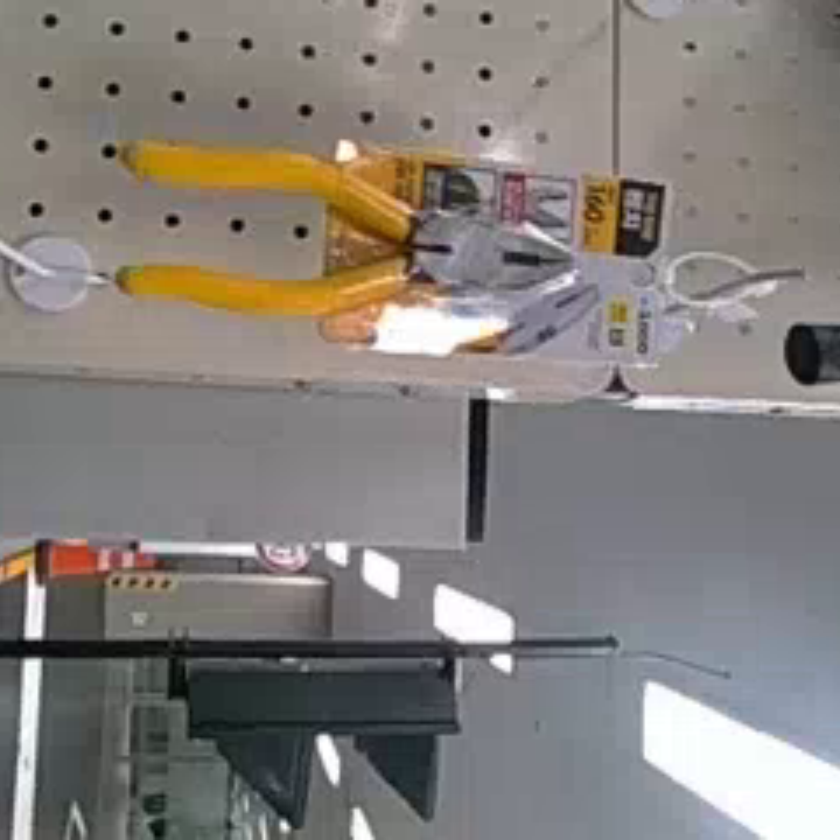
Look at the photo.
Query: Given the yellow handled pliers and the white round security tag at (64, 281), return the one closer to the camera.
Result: the yellow handled pliers
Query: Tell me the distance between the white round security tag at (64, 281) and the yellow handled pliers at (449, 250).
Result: 16.7 centimeters
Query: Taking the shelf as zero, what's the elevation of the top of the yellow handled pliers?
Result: 9.4 centimeters
